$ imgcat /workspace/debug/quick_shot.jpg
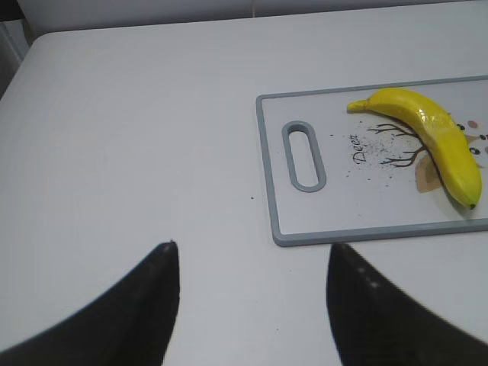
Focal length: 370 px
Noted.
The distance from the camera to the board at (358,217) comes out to 385 mm.
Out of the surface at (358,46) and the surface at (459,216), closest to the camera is the surface at (459,216).
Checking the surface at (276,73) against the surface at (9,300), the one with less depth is the surface at (9,300).
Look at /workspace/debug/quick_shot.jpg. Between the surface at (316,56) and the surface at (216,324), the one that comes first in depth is the surface at (216,324).
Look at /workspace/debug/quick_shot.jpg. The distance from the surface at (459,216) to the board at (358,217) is 100 mm.
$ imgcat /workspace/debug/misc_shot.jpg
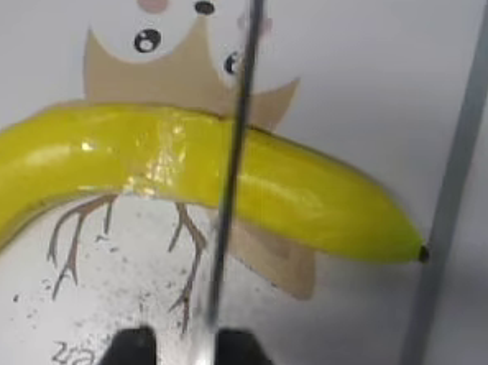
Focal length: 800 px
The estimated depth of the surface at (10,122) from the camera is 324 mm.
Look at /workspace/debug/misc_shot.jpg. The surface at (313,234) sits 287 mm from the camera.
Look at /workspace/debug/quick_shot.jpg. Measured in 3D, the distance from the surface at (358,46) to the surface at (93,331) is 598 mm.
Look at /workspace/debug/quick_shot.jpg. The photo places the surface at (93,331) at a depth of 71 mm.
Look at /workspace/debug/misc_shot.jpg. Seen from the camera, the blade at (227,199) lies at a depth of 290 mm.
